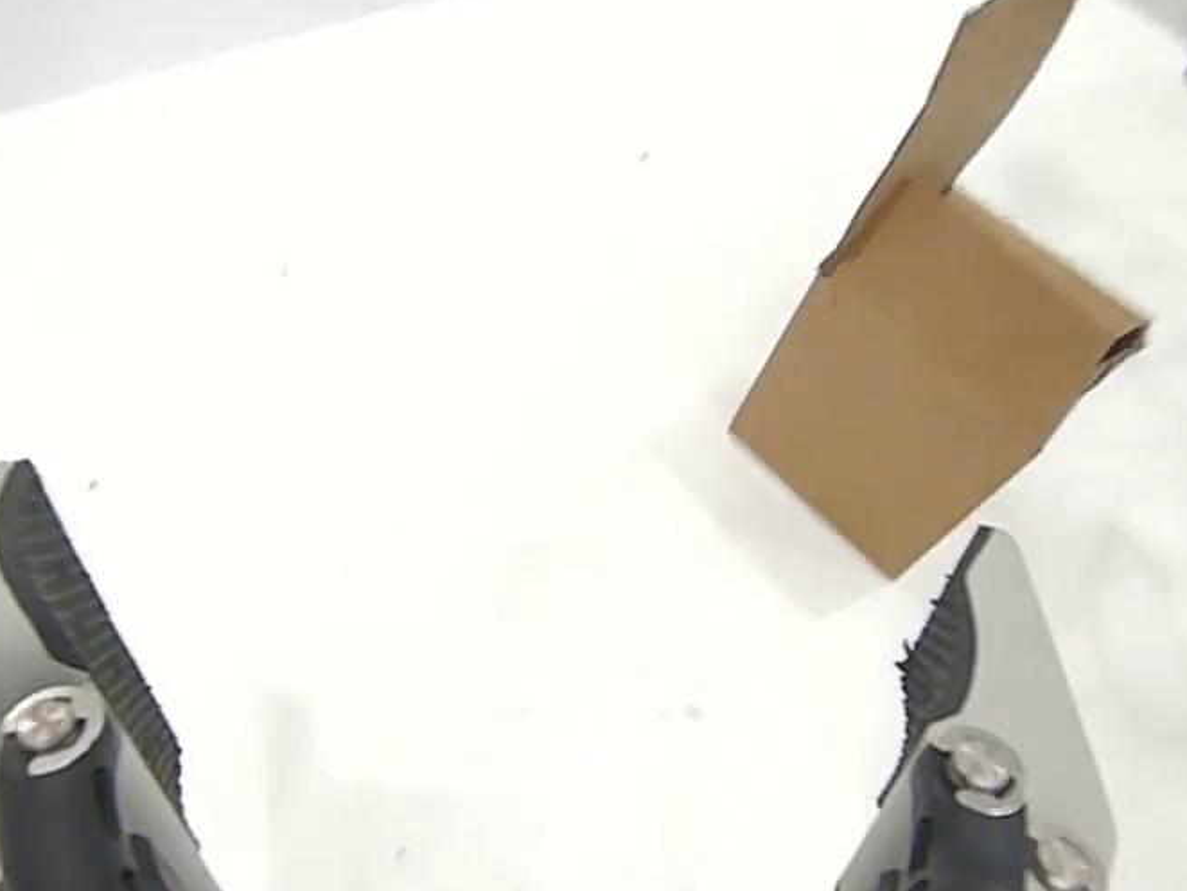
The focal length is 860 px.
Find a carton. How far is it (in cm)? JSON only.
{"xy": [941, 390], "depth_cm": 25.0}
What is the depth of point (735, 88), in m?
0.44
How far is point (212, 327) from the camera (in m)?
0.31
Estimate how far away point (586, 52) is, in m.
0.43
